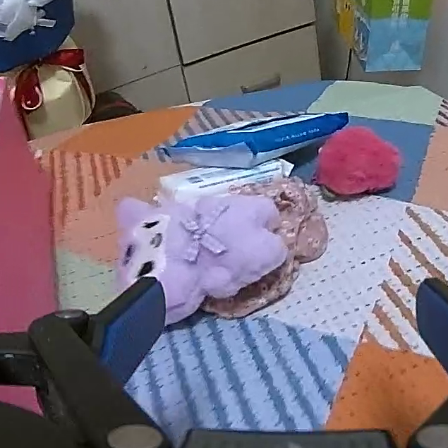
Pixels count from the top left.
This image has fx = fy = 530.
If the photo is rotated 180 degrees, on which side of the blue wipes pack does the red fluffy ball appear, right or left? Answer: left
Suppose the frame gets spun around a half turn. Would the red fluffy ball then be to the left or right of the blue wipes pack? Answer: left
